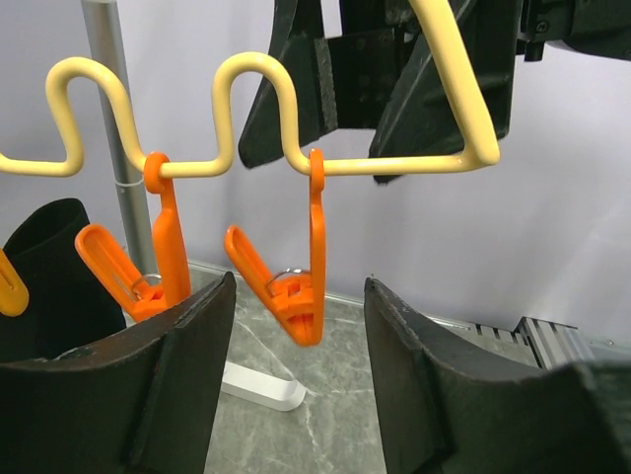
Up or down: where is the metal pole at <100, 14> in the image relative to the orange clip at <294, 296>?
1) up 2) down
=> 1
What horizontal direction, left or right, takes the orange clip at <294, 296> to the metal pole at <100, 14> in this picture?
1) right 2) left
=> 2
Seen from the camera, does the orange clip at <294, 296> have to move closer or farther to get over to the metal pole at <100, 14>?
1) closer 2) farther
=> 2
